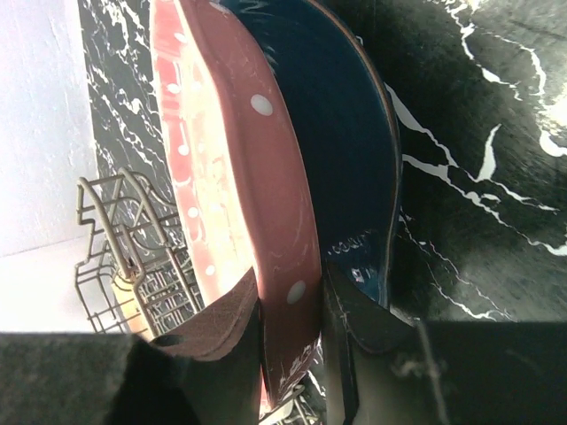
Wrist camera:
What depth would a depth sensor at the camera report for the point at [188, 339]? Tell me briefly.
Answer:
0.073m or so.
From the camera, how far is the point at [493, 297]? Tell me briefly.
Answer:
The depth is 0.162m.
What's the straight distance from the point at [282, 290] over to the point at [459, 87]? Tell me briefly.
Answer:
Around 0.106m, point to point.
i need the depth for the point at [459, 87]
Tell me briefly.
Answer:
Depth: 0.147m.
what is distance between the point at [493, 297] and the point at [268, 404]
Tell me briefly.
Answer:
Best guess: 0.108m.
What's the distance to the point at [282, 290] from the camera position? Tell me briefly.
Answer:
Looks like 0.109m.
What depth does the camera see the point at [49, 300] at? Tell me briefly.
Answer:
It's 0.895m away.
